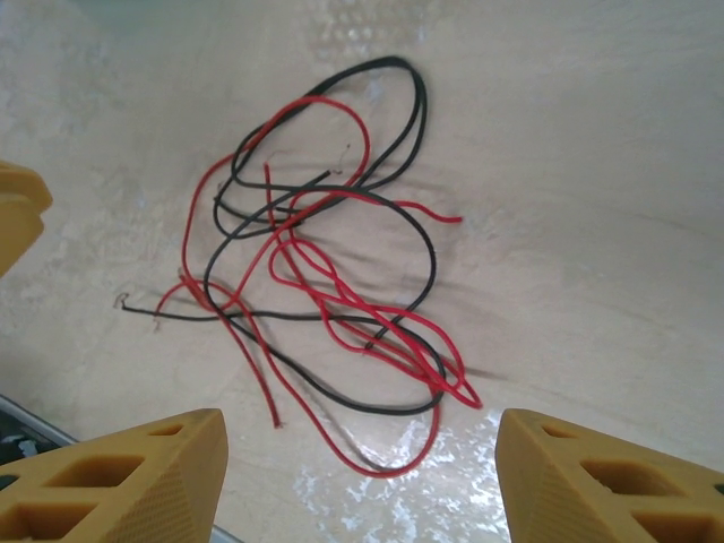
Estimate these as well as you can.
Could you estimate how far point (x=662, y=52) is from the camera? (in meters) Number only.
0.207
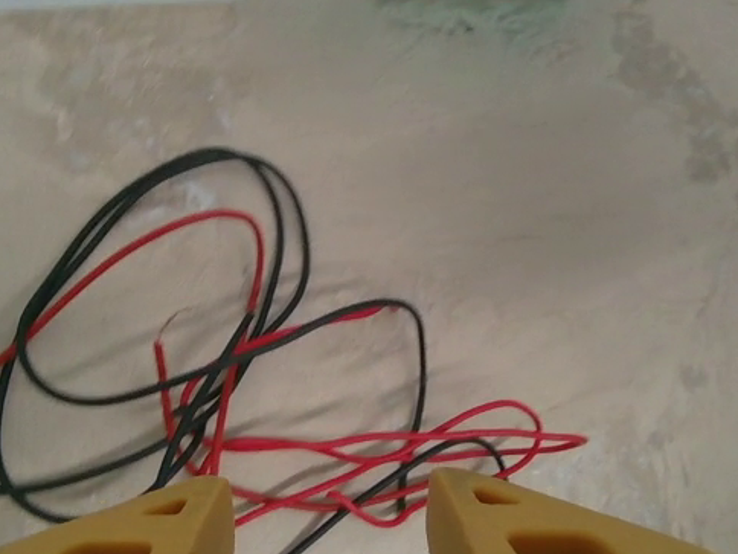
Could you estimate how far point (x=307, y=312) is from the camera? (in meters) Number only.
0.262
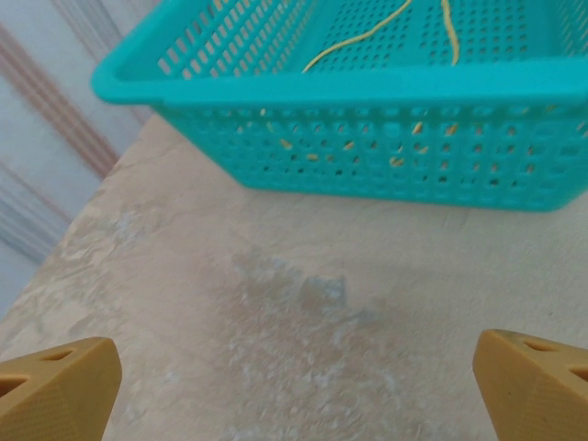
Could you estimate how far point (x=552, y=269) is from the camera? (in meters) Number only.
0.166
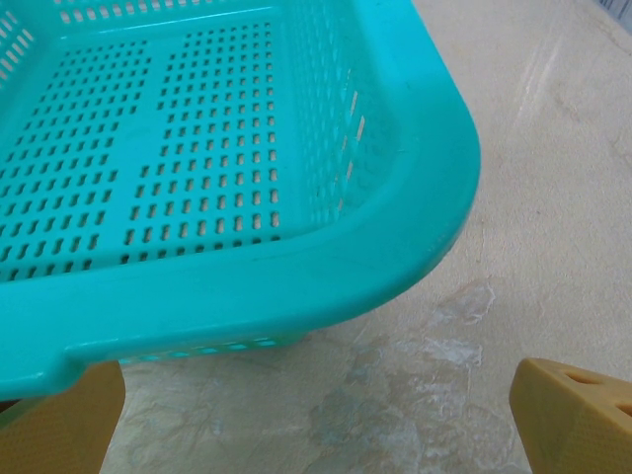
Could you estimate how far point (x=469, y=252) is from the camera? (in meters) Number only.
0.173
